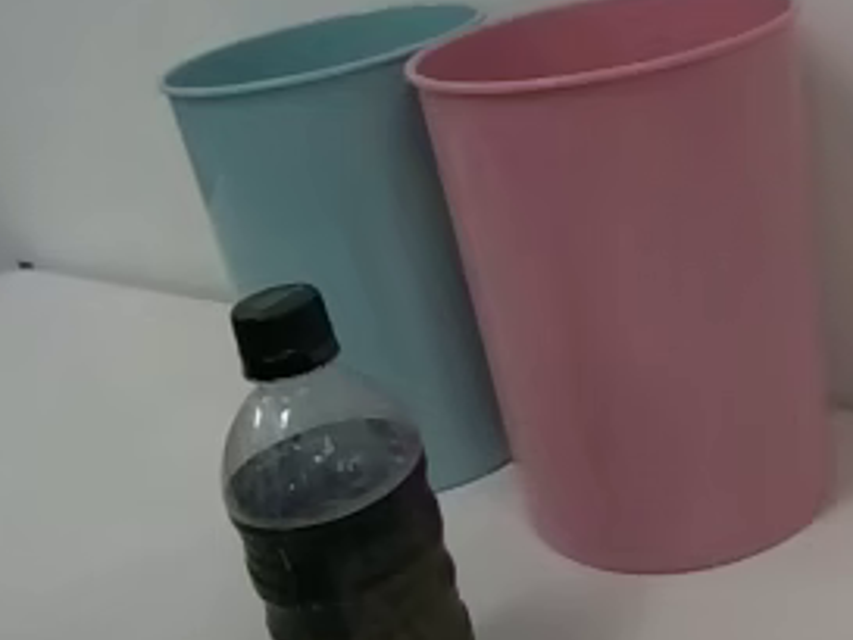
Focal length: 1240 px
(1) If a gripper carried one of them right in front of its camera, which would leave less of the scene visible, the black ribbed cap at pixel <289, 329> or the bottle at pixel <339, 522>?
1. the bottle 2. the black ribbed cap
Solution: 1
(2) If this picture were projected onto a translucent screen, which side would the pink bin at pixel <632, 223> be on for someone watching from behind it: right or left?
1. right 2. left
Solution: 2
